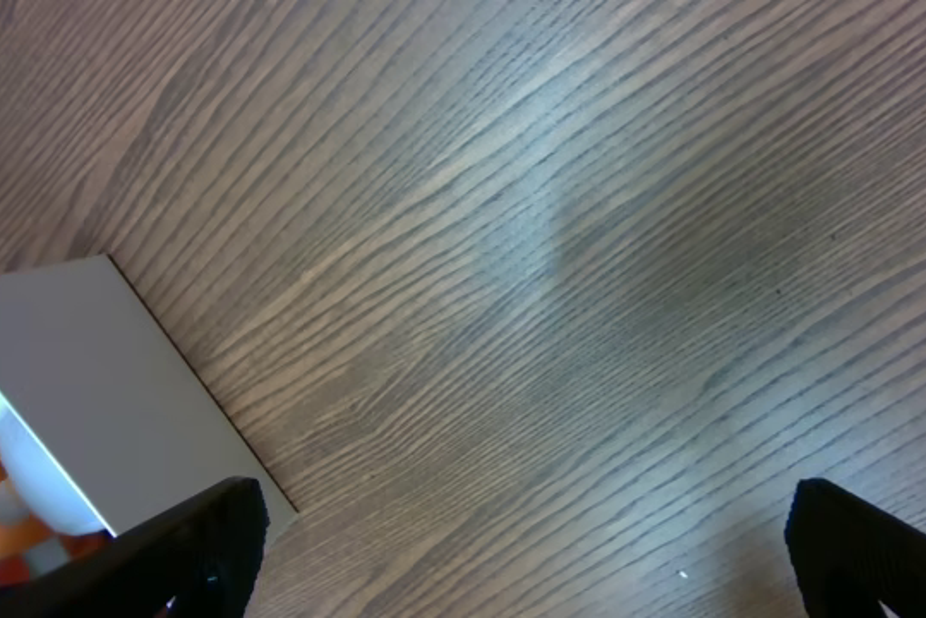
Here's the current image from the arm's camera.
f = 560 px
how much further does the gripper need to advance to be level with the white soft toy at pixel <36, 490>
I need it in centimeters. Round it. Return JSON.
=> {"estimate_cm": 15}
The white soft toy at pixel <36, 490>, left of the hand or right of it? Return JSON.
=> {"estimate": "left"}
